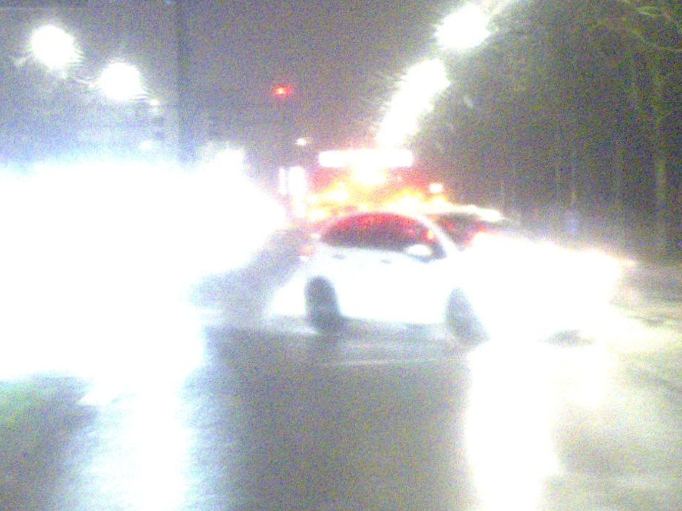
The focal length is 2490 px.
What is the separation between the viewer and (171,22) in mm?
42023

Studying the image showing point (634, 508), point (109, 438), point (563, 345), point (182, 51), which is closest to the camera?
point (634, 508)

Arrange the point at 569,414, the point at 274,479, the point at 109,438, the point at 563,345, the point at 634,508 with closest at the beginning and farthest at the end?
the point at 634,508 < the point at 274,479 < the point at 109,438 < the point at 569,414 < the point at 563,345

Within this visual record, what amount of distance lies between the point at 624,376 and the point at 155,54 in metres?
21.3

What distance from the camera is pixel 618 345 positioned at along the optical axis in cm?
2643

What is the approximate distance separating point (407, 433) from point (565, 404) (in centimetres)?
244

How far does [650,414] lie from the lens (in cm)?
1804

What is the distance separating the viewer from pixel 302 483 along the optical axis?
13973mm

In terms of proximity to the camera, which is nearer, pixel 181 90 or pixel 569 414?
pixel 569 414

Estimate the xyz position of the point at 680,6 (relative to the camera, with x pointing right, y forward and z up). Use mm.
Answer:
(7789, 57035, 5669)

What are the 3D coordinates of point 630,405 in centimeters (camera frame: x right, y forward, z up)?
(221, 1900, -114)

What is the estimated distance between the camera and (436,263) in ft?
92.1

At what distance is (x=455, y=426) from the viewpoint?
17266 mm

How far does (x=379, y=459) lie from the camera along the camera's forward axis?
15.2m

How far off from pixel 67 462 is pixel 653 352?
1114cm

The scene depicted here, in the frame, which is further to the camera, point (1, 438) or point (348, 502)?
point (1, 438)

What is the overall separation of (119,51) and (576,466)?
2831 cm

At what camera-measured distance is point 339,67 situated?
4231 centimetres

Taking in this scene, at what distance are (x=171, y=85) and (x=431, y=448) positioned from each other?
88.0 feet

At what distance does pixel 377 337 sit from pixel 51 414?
12.5 metres

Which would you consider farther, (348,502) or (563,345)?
(563,345)

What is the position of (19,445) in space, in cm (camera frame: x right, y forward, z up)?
(-190, 1471, -111)

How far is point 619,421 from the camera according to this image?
17879 millimetres
